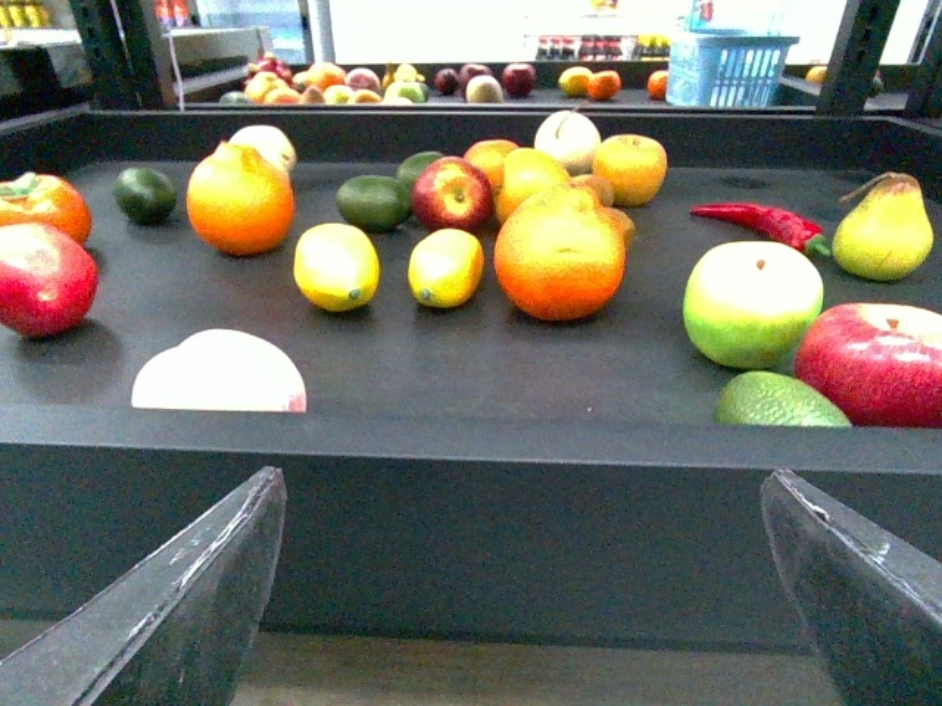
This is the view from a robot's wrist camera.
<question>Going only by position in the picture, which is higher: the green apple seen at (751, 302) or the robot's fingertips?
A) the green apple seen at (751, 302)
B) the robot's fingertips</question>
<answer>A</answer>
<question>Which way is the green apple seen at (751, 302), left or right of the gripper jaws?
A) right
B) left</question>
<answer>A</answer>
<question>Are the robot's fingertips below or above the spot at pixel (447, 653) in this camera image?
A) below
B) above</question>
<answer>B</answer>
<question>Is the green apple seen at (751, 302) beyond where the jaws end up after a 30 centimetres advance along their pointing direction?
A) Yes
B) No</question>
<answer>B</answer>
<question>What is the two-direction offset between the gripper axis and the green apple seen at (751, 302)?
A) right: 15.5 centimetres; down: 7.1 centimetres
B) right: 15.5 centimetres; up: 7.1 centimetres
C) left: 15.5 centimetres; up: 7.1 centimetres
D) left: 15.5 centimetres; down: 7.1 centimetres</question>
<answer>A</answer>
